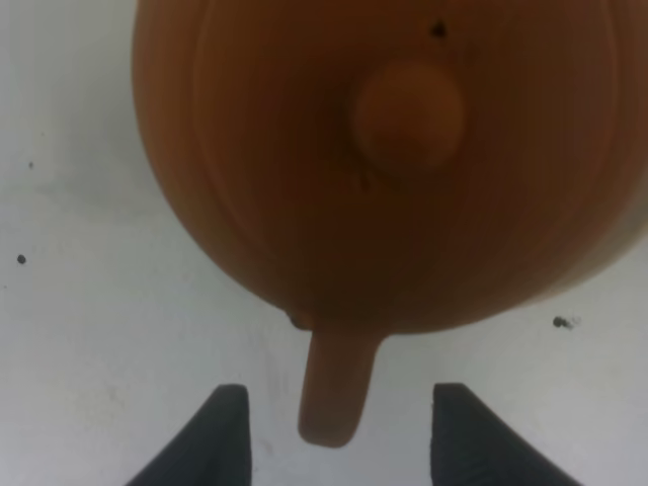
| nearest to cam (the surface at (x=107, y=448)|the surface at (x=473, y=325)) | The surface at (x=473, y=325). |
| the surface at (x=637, y=464) distance from viewpoint | 0.162 meters. |
| the surface at (x=280, y=313) camera distance | 0.169 meters. |
